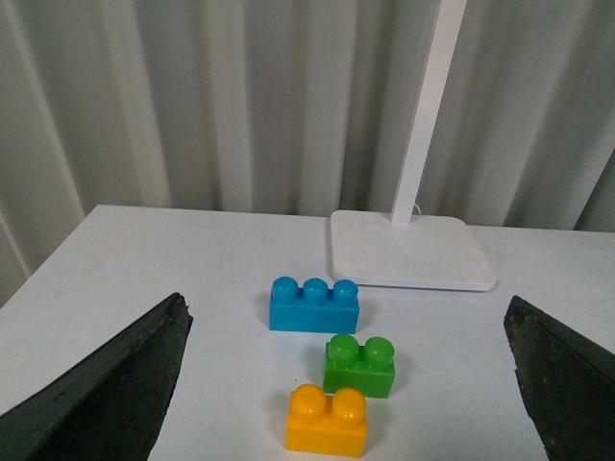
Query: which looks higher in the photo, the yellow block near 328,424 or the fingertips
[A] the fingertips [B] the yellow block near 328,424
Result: [A] the fingertips
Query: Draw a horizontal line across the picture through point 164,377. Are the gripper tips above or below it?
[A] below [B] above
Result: [B] above
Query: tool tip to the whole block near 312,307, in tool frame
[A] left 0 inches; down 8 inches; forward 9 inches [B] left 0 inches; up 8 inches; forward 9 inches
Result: [A] left 0 inches; down 8 inches; forward 9 inches
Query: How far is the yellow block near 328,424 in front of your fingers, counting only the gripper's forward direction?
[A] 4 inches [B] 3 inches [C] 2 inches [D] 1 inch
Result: [A] 4 inches
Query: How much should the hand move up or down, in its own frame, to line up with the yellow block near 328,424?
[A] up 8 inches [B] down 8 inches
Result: [B] down 8 inches
